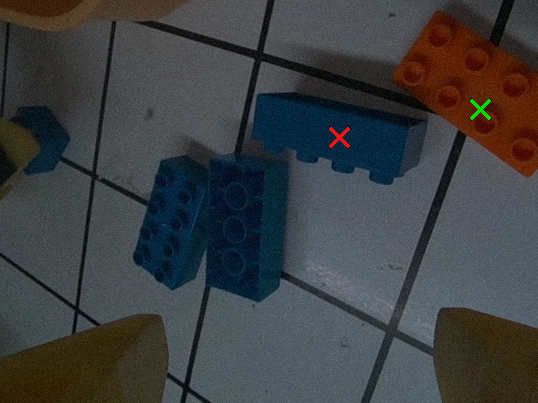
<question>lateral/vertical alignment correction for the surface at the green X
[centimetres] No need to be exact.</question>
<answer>right by 7, then up by 1</answer>
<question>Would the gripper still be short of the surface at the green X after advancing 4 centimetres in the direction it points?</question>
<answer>yes</answer>
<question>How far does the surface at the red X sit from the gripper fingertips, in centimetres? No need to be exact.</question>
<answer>10</answer>
